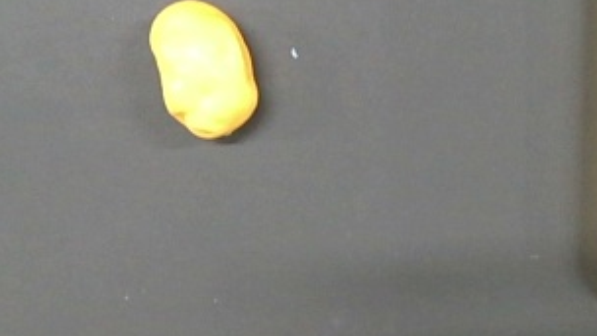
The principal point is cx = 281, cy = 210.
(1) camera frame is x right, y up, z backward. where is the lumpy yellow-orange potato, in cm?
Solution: -5.0, 10.0, -49.4
